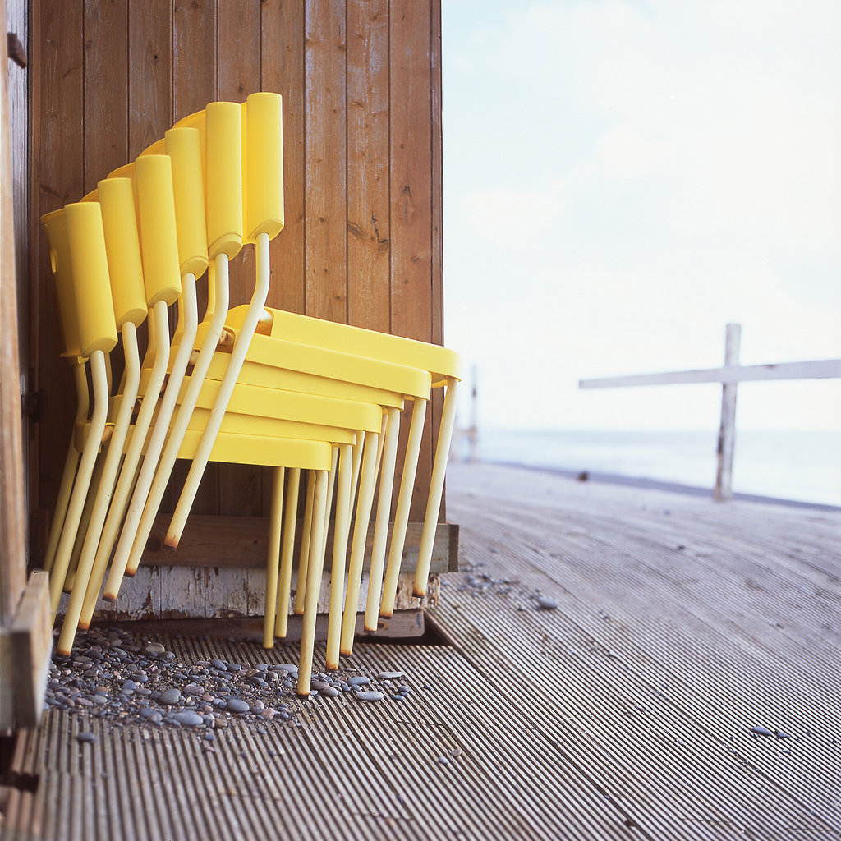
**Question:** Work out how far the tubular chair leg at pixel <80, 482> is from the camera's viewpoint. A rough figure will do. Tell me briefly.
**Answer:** The tubular chair leg at pixel <80, 482> lies at roughly 1.94 meters from the camera.

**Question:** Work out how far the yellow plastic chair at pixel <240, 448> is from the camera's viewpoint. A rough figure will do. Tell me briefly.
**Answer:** The yellow plastic chair at pixel <240, 448> lies at roughly 2.00 meters from the camera.

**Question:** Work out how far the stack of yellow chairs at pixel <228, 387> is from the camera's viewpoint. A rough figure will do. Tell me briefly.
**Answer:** The stack of yellow chairs at pixel <228, 387> lies at roughly 1.92 meters from the camera.

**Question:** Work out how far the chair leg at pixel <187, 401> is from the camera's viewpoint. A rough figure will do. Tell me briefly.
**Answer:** The chair leg at pixel <187, 401> lies at roughly 1.91 meters from the camera.

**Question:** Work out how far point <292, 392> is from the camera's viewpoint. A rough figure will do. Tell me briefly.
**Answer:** Point <292, 392> lies at roughly 2.02 meters from the camera.

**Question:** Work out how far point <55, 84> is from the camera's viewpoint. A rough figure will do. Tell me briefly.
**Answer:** Point <55, 84> lies at roughly 2.36 meters from the camera.

